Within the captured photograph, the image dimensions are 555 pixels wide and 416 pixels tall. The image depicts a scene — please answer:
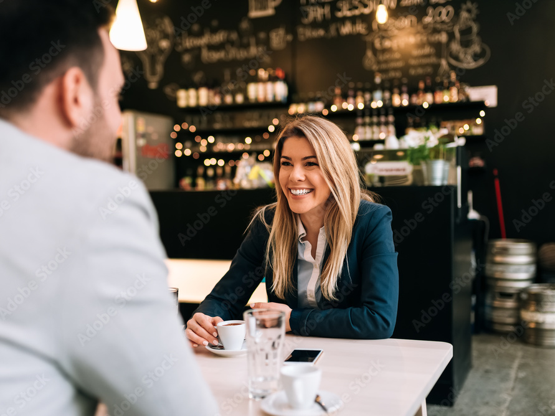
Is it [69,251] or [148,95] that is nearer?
[69,251]

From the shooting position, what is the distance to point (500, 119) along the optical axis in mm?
5166

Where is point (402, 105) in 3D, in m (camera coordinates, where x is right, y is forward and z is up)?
(1.27, 5.32, 1.04)

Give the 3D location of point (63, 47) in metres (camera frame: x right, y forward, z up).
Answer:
(-0.25, 0.60, 0.19)

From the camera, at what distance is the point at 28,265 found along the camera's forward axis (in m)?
0.53

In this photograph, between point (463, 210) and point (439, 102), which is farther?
point (439, 102)

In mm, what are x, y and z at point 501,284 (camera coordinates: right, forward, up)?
(1934, 4534, -660)

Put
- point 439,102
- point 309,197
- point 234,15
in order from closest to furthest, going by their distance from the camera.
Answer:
point 309,197 < point 439,102 < point 234,15

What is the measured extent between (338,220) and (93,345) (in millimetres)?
1402

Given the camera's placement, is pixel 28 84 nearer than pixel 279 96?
Yes

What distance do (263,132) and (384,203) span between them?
3503 mm

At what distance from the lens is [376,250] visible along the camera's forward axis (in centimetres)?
176

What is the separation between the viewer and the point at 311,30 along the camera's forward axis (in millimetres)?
5985

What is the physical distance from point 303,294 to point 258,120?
4.52 m

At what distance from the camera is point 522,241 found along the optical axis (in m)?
4.82

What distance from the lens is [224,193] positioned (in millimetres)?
3309

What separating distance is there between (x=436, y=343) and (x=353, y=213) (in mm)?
614

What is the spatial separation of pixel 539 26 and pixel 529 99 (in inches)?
27.3

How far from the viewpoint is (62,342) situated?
1.75 ft

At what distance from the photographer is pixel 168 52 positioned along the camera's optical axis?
6.84m

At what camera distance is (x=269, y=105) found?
6.11 meters

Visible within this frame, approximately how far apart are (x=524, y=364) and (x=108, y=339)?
3848 mm

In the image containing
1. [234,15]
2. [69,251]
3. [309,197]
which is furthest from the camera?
[234,15]
